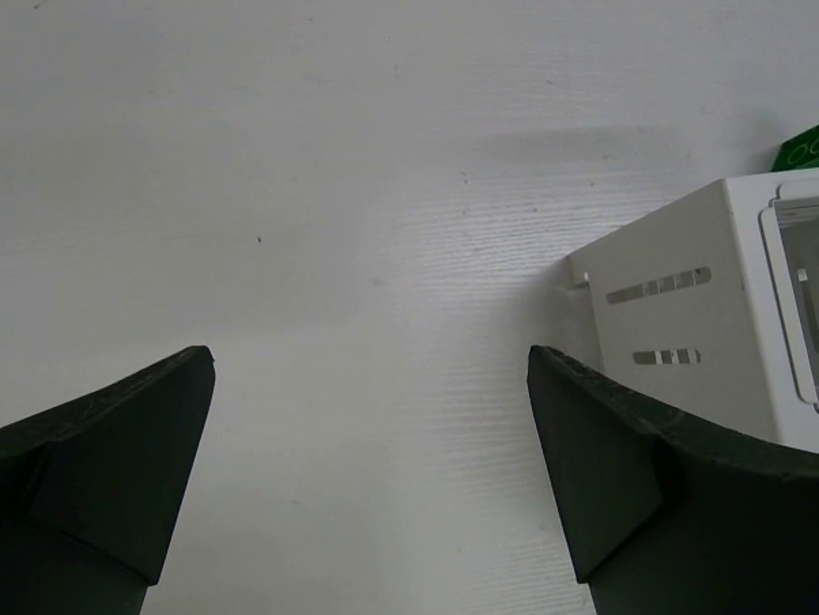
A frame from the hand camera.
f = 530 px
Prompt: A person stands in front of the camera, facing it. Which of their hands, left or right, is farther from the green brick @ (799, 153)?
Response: right

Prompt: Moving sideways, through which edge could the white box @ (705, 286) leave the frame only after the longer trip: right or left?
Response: left

